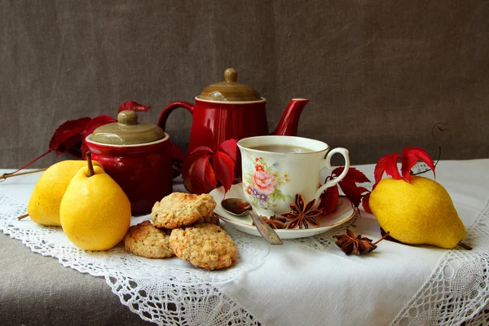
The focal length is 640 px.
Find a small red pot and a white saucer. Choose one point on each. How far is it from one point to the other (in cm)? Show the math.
Small red pot: at (134, 160), depth ≈ 71.9 cm
White saucer: at (284, 234), depth ≈ 65.2 cm
Offset in the image plane ≈ 18.1 cm
Depth offset = 71.9 - 65.2 = 6.7 cm
Total distance = sqrt(offset in the image plane^2 + depth offset^2) = sqrt(18.1^2 + 6.7^2) = 19.3 cm
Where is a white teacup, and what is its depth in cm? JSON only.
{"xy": [284, 170], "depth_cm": 67.4}
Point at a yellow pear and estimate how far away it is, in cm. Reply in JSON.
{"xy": [416, 212], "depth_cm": 64.6}
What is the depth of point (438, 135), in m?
0.964
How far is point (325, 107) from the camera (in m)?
0.937
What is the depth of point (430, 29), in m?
0.910
